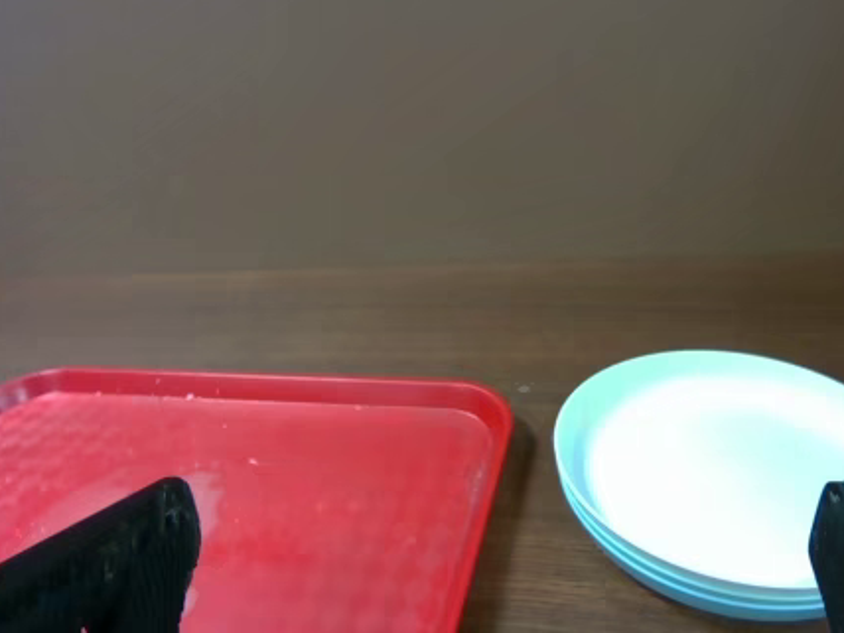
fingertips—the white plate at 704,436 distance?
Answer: 30.3 centimetres
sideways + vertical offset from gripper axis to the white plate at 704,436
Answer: right 11.4 centimetres, down 16.7 centimetres
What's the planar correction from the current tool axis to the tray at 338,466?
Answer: left 10.2 centimetres, down 19.3 centimetres
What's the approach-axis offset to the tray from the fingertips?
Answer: 23.0 centimetres
